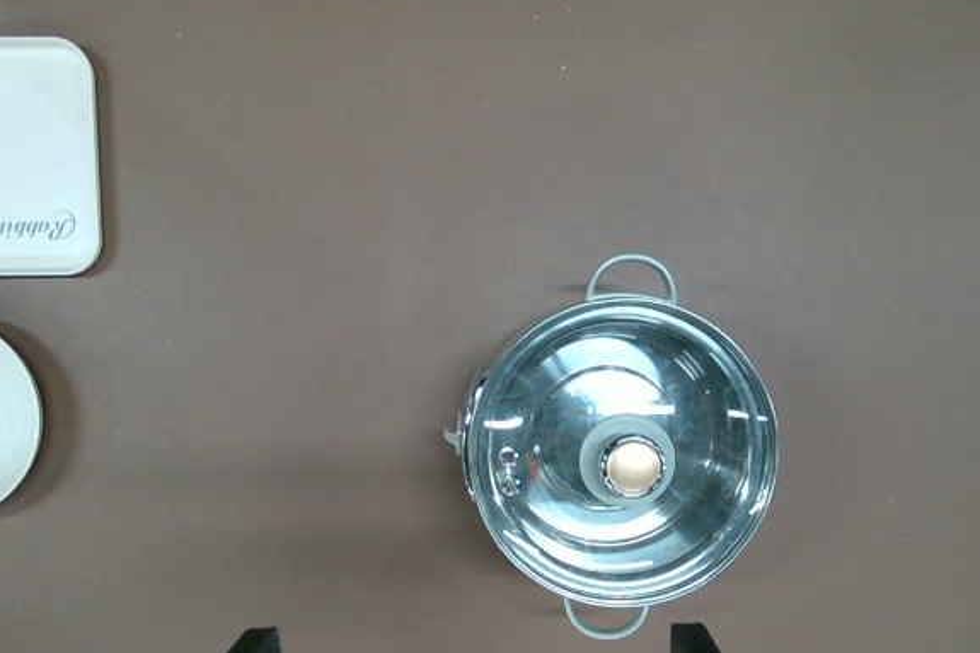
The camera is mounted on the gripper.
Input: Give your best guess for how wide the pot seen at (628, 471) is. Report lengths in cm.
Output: About 24.3 centimeters across.
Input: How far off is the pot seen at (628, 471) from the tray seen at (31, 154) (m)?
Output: That's roughly 0.631 meters.
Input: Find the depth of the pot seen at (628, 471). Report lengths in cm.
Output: It's roughly 46.0 centimeters from the lens.
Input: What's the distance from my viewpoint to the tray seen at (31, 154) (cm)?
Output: 62.2 centimeters.
